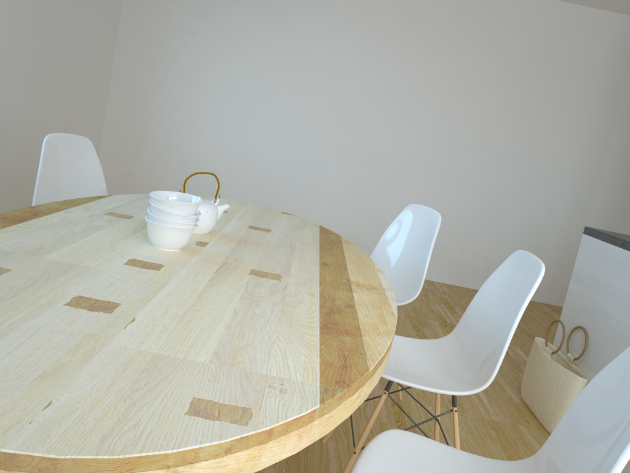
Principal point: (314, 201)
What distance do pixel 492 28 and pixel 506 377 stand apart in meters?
3.12

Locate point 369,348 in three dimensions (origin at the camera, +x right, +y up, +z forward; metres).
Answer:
(0.11, -0.31, 1.15)

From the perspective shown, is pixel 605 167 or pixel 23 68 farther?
pixel 605 167

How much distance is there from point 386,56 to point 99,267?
13.2ft

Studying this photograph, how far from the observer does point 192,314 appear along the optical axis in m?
1.13

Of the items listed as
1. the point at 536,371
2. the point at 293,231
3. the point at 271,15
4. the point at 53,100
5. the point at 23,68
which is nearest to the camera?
the point at 293,231

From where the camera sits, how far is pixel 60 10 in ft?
12.5

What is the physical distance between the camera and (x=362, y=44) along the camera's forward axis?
4876mm

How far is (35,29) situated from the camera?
3.55 metres

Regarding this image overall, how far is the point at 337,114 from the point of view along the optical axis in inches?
195

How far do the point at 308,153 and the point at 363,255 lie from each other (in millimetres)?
3011

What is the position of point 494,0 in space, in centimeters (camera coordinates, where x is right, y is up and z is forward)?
(159, 179, 482)

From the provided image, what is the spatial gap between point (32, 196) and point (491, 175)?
3836mm

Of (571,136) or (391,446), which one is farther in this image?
(571,136)

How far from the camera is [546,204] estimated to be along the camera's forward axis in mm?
5046

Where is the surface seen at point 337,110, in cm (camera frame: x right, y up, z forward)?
(20, 83, 495)

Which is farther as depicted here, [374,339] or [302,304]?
[302,304]

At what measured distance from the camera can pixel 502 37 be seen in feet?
16.0

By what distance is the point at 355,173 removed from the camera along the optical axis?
5.02 meters

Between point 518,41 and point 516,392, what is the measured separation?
3.21m

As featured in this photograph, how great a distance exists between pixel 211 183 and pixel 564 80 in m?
3.34

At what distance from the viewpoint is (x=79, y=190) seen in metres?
2.69

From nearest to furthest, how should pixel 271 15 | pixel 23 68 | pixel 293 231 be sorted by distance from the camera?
pixel 293 231
pixel 23 68
pixel 271 15
